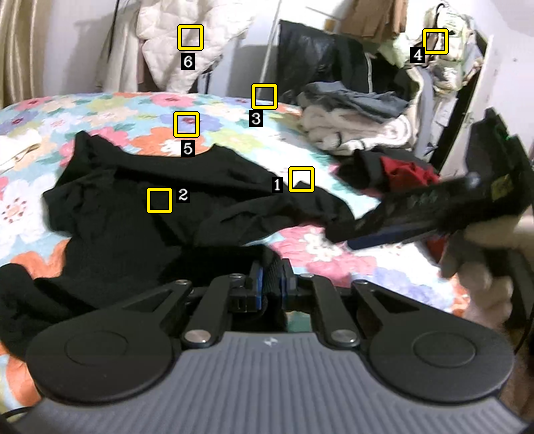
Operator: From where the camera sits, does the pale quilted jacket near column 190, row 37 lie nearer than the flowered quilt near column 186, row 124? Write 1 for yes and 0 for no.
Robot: 0
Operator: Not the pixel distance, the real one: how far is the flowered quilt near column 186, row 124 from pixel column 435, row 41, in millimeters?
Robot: Approx. 1520 millimetres
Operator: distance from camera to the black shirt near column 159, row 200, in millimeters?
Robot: Approx. 305 millimetres
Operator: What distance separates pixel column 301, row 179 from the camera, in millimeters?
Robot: Approx. 451 millimetres
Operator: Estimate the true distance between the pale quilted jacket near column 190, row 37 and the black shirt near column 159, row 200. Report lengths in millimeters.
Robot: Approx. 888 millimetres
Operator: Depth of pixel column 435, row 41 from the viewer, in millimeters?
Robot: Approx. 999 millimetres
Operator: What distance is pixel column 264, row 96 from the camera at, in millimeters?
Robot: Approx. 1215 millimetres
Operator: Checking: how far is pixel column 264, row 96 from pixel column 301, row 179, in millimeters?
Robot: Approx. 932 millimetres
